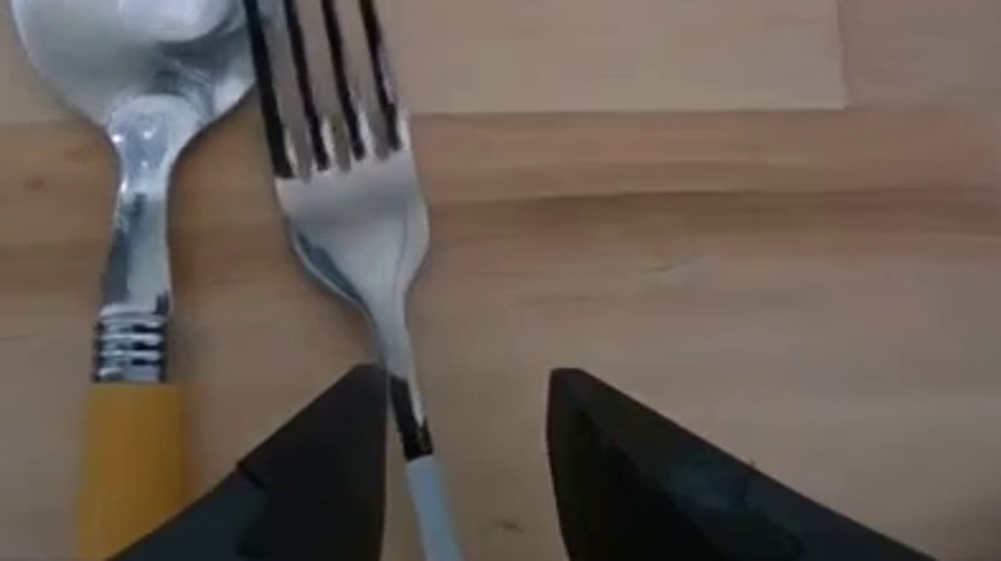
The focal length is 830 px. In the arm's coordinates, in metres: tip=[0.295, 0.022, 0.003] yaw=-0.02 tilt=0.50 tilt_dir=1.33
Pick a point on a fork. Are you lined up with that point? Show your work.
Fork: at (341, 158)
Where the gripper would land: (468, 408)
Offset right in the picture ≈ -0.019 m
Offset up in the picture ≈ 0.036 m
Picture right, in the arm's axes = (cos(yaw), sin(yaw)) = (cos(-0.02), sin(-0.02)) = (1.000, -0.020)
Picture up, in the arm's axes = (-sin(yaw), cos(yaw)) = (0.020, 1.000)
Move = offset right × picture right + offset up × picture up = -0.019 × (1.000, -0.020) + 0.036 × (0.020, 1.000) = (-0.018, 0.036) m
Target = tip + move = (0.295, 0.022) + (-0.018, 0.036) = (0.277, 0.058) m
Distance to move = √((-0.018)² + 0.036²) = 0.040 m
Lined up (within 0.02 m)? 0.040 ≥ 0.02, so no
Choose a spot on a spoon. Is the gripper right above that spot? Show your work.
Spoon: at (133, 31)
Where the gripper would land: (468, 408)
Offset right in the picture ≈ -0.048 m
Offset up in the picture ≈ 0.053 m
Picture right, in the arm's axes = (cos(yaw), sin(yaw)) = (cos(-0.02), sin(-0.02)) = (1.000, -0.020)
Picture up, in the arm's axes = (-sin(yaw), cos(yaw)) = (0.020, 1.000)
Move = offset right × picture right + offset up × picture up = -0.048 × (1.000, -0.020) + 0.053 × (0.020, 1.000) = (-0.047, 0.054) m
Target = tip + move = (0.295, 0.022) + (-0.047, 0.054) = (0.248, 0.076) m
Distance to move = √((-0.047)² + 0.054²) = 0.072 m
Lined up (within 0.02 m)? 0.072 ≥ 0.02, so no
